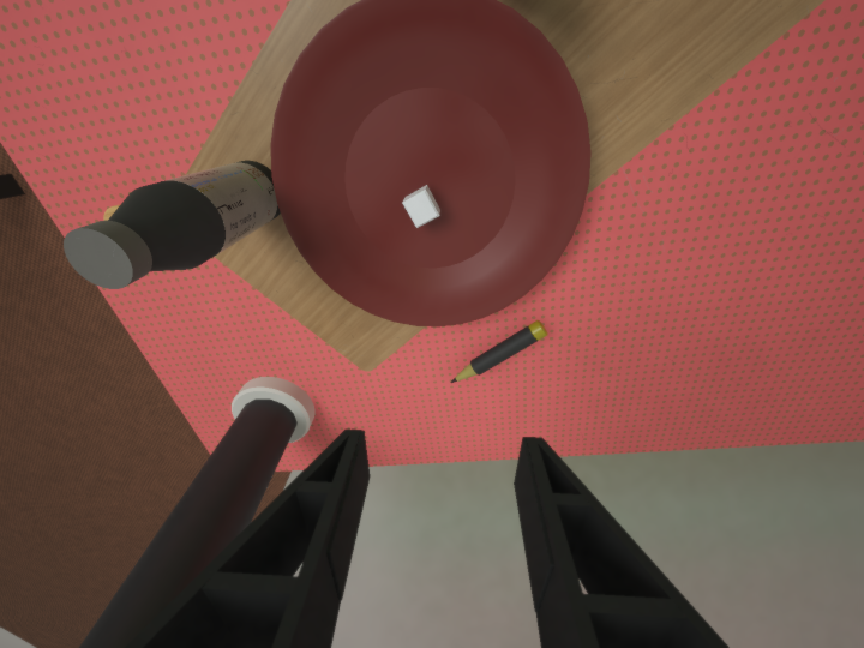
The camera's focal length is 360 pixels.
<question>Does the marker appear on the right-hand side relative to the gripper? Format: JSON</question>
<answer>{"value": true}</answer>
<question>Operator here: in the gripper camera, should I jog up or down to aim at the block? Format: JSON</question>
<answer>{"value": "up"}</answer>
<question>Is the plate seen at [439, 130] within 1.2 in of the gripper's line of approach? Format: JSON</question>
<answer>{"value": false}</answer>
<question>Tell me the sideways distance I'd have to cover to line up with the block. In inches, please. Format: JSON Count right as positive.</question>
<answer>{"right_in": -0.8}</answer>
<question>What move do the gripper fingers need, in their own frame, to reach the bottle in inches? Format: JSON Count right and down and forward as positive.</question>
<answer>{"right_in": -5.7, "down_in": -1.0, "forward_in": 4.8}</answer>
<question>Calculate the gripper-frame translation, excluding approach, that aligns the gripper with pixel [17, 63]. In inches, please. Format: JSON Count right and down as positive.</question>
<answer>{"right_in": -12.5, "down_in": -4.2}</answer>
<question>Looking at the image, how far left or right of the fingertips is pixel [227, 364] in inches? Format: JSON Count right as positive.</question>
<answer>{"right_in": -9.6}</answer>
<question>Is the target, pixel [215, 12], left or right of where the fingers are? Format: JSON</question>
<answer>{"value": "left"}</answer>
